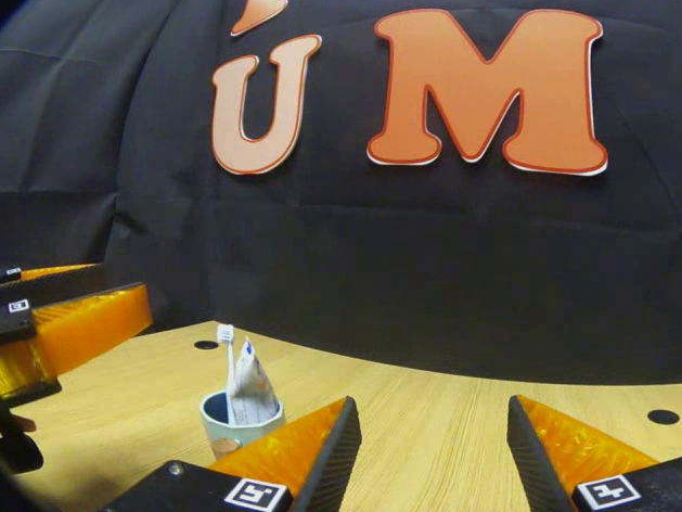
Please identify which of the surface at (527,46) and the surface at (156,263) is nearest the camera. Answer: the surface at (527,46)
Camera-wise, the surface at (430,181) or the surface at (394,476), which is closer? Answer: the surface at (394,476)
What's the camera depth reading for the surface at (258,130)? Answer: approx. 0.704m
